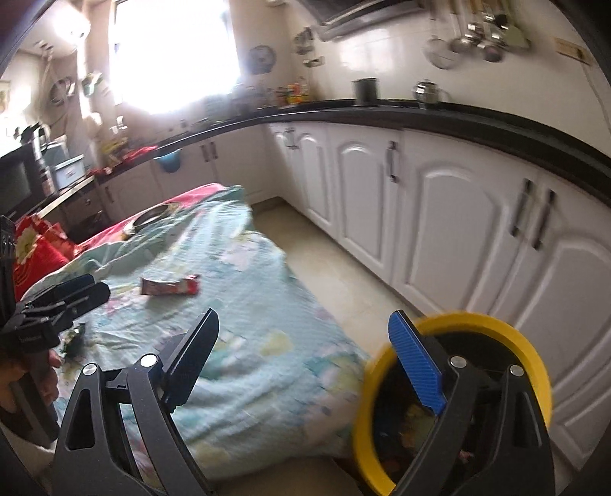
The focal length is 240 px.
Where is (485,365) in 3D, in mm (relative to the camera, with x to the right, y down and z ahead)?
(279, 176, 246)

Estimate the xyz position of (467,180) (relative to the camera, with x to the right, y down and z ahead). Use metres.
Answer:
(0.378, -0.162, 0.428)

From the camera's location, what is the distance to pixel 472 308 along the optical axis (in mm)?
522

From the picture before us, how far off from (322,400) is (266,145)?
1.687 meters

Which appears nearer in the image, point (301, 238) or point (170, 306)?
point (170, 306)

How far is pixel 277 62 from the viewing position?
1676mm

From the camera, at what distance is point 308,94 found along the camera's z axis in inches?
63.78

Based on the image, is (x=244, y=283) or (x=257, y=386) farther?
(x=244, y=283)

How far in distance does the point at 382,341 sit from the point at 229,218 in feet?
2.335

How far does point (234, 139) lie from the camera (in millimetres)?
1464

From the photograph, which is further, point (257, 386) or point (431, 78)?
point (431, 78)

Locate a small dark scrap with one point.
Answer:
(76, 340)

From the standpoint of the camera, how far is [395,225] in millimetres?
741

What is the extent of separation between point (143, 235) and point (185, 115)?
178.4 cm

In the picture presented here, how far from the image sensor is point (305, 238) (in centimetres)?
145.4

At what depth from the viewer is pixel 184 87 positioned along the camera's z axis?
4.952 ft

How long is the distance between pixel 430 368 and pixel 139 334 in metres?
0.342

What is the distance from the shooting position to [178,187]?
1.422m

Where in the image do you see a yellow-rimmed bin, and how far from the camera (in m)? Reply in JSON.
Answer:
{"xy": [497, 324], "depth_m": 0.236}
